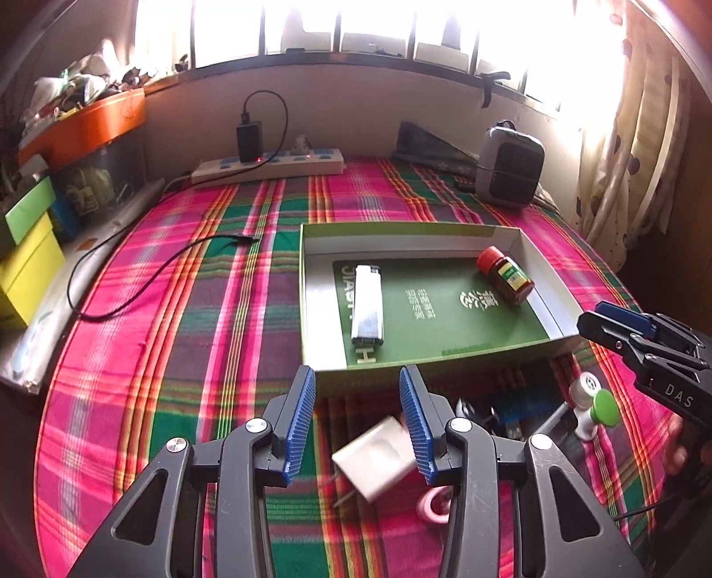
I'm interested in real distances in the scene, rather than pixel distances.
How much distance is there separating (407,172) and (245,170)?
0.283 meters

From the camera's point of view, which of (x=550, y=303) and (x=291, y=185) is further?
(x=291, y=185)

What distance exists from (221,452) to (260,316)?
5.95 inches

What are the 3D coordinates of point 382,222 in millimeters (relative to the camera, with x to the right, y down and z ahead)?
(25, -74, 246)

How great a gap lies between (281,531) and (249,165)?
466 mm

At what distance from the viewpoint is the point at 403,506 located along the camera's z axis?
12.1 cm

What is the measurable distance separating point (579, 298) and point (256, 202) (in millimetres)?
440

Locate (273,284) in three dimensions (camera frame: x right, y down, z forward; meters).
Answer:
(-0.071, -0.015, 0.232)

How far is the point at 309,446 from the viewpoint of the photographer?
0.473 ft

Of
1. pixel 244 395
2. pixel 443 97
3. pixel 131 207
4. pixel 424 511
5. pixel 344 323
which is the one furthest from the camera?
pixel 443 97

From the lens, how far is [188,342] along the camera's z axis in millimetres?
184

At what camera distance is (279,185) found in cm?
38.0

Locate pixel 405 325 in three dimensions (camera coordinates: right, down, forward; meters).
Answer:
(0.039, 0.018, 0.209)

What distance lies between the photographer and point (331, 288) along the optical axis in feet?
0.759

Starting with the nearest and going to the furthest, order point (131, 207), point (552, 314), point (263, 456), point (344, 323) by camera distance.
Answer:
point (263, 456) → point (344, 323) → point (552, 314) → point (131, 207)

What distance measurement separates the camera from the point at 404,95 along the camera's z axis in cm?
41.3

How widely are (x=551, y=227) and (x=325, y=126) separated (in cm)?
46.1

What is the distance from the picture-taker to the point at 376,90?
0.404 m

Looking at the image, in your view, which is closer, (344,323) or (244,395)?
(244,395)

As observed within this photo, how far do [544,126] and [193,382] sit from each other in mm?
810

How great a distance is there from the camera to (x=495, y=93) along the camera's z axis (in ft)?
1.327

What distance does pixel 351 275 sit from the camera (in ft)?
0.797

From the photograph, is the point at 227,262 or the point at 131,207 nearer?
the point at 227,262
